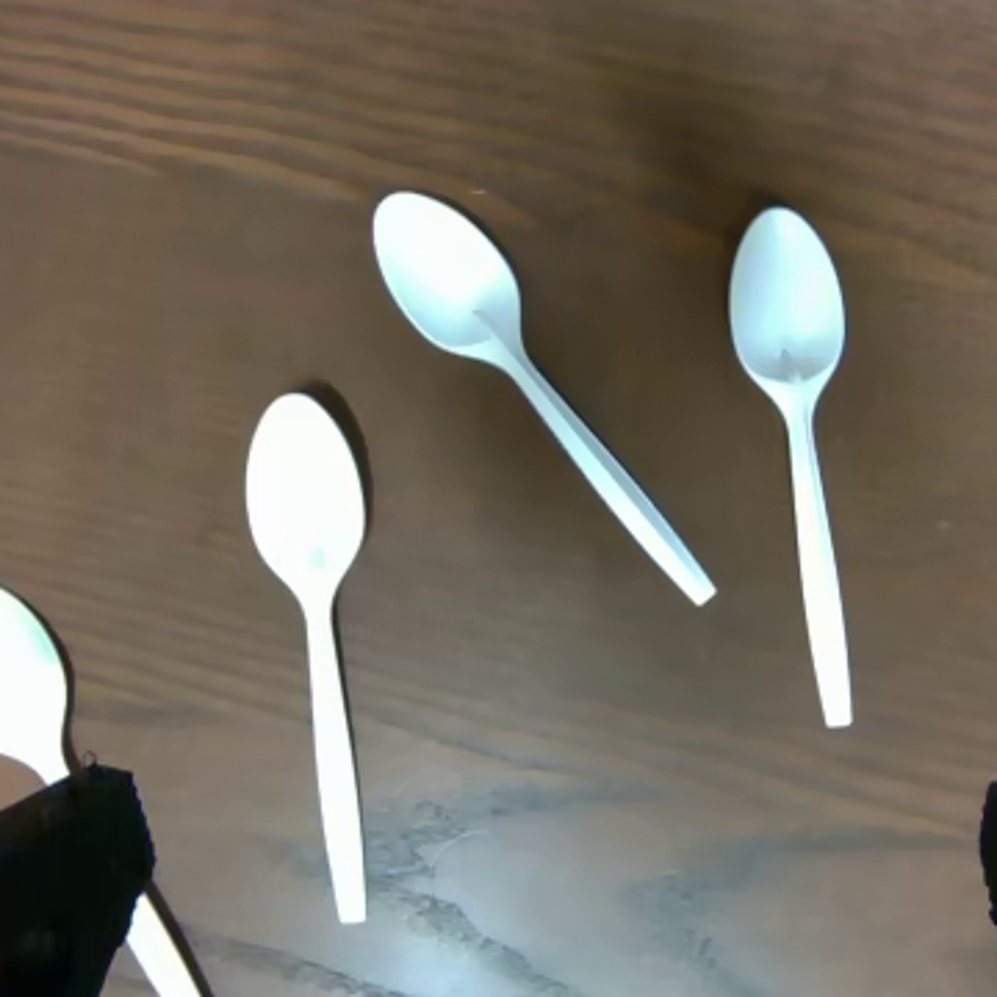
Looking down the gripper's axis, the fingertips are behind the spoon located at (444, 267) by 23.3 centimeters.
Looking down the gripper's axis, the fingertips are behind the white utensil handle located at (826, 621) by 17.6 centimeters.
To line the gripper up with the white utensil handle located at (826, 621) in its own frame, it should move 9.0 centimeters to the right and 9.2 centimeters down.
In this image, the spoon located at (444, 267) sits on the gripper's left.
